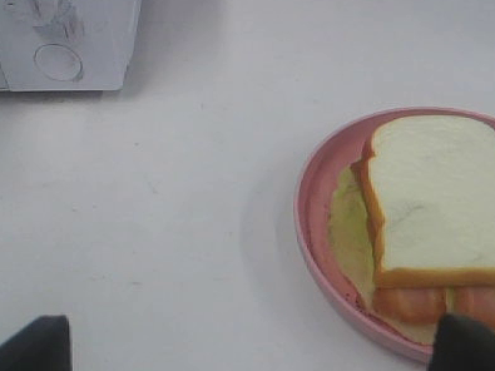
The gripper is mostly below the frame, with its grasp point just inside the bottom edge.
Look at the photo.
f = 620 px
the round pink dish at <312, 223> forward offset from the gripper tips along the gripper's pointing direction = 29.2 centimeters
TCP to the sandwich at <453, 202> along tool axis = 26.3 centimeters
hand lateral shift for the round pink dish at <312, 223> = 4.7 centimeters right
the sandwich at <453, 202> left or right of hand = Right
